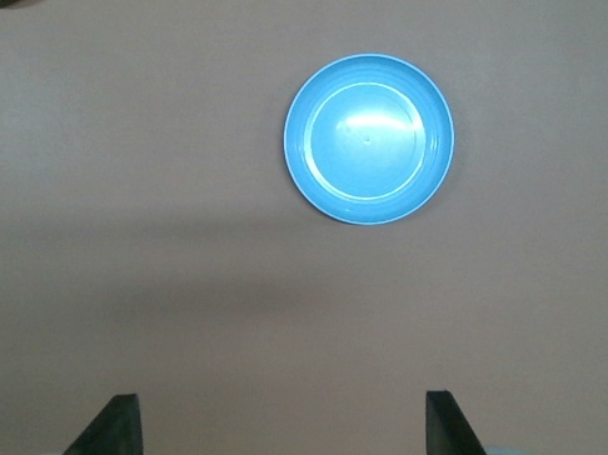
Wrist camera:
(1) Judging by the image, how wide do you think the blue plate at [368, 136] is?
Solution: 19.5 centimetres
